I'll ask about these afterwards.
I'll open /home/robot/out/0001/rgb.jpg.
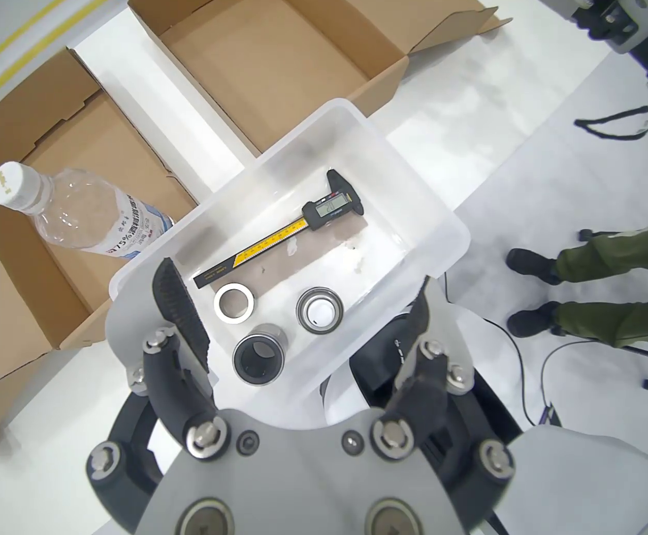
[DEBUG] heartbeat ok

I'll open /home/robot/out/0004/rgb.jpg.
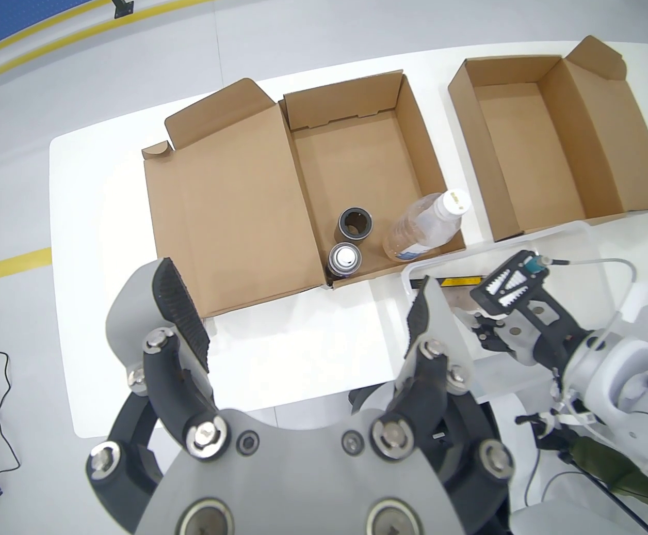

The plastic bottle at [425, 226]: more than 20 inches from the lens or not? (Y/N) N
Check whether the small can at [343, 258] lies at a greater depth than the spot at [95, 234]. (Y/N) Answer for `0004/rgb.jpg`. N
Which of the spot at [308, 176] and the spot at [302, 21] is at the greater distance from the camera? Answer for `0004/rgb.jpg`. the spot at [302, 21]
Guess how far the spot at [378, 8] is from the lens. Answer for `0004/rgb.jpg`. approx. 56.9 inches
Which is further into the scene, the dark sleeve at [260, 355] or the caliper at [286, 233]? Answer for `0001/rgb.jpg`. the caliper
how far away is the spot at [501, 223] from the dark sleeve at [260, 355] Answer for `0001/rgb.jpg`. approx. 50.3 inches
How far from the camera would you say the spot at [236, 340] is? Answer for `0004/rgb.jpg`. approx. 16.1 inches
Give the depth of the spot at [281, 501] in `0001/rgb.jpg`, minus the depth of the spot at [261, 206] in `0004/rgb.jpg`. -13.2 inches
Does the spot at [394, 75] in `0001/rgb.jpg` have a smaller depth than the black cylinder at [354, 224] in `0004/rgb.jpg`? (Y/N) Y
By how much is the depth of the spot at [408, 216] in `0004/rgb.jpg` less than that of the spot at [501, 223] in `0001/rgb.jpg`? 32.4 inches
